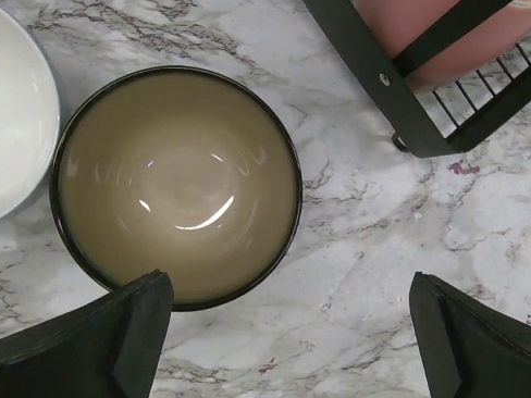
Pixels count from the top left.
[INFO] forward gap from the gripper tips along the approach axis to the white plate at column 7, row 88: 0.13 meters.
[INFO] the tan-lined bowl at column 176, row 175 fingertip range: 0.15 meters.
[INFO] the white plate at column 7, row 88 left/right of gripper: Left.
